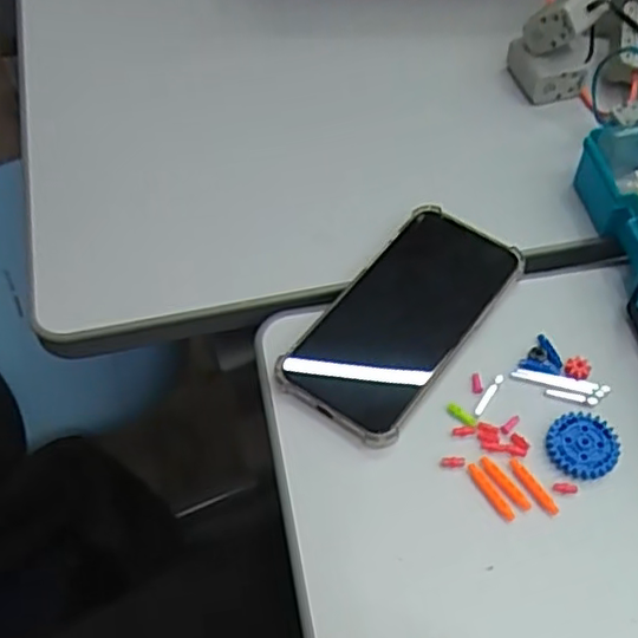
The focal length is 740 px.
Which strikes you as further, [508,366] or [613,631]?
[508,366]

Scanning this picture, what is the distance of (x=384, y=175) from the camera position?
2.734 feet

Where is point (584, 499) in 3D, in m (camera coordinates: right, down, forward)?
(0.144, 0.097, 0.381)

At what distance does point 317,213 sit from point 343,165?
8.4cm

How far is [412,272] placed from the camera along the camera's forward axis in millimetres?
469

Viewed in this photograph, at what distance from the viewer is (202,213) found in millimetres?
927

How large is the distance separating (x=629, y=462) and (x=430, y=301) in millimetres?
151

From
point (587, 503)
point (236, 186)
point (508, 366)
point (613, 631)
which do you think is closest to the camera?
point (613, 631)

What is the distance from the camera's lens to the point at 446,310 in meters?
0.455

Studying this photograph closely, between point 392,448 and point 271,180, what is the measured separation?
0.512 meters

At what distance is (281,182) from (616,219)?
0.451 meters

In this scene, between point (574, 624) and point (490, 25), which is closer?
point (574, 624)

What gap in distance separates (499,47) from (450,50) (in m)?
0.045

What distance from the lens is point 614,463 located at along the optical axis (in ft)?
1.282

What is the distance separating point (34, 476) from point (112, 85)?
409 millimetres

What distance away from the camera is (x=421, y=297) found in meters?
0.458

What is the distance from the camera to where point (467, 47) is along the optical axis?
24.87 inches

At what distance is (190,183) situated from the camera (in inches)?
35.32

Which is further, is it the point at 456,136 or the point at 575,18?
the point at 456,136

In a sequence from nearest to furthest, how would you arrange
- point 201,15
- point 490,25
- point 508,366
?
point 508,366 < point 490,25 < point 201,15

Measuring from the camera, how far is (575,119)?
1.914 feet

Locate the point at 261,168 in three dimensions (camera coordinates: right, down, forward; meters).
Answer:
(-0.060, -0.162, 0.849)

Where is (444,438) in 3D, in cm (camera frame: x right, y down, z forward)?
(7.2, 6.8, 41.0)
